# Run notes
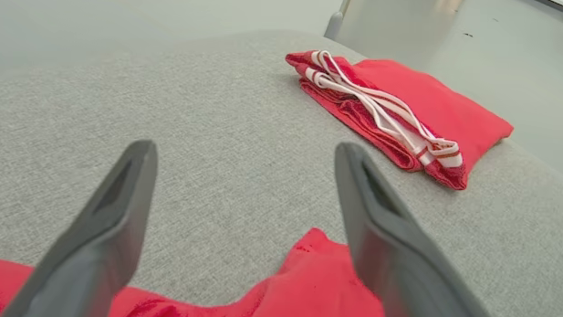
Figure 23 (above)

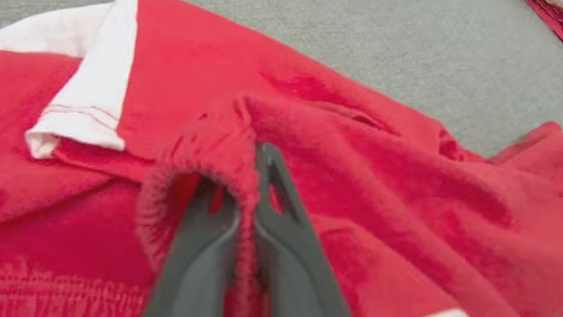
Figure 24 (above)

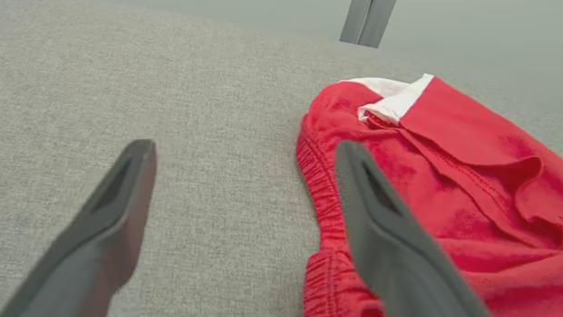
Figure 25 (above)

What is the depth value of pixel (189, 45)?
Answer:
The depth is 398 mm.
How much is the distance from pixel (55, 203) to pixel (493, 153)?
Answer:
About 267 mm, straight-line.
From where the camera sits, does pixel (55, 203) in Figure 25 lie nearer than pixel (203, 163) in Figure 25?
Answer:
Yes
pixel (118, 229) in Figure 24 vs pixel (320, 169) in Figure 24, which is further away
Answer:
The more distant is pixel (320, 169) in Figure 24.
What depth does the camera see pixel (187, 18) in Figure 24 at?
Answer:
The camera is 201 mm from pixel (187, 18) in Figure 24.
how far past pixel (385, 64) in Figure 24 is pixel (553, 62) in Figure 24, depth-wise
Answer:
I'd say 103 mm.
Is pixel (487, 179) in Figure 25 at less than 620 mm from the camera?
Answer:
Yes
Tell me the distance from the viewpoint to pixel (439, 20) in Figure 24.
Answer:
I'd say 340 mm.
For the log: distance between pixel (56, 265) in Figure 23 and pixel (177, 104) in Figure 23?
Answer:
Approximately 292 mm.
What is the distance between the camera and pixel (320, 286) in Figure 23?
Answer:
203 mm from the camera.
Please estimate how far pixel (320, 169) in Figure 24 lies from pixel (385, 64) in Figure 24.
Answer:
It comes to 142 mm.
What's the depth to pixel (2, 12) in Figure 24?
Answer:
It's about 188 mm away.
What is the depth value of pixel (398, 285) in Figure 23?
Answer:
I'd estimate 75 mm.
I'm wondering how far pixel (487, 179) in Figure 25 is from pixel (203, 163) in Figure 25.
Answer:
Around 173 mm.
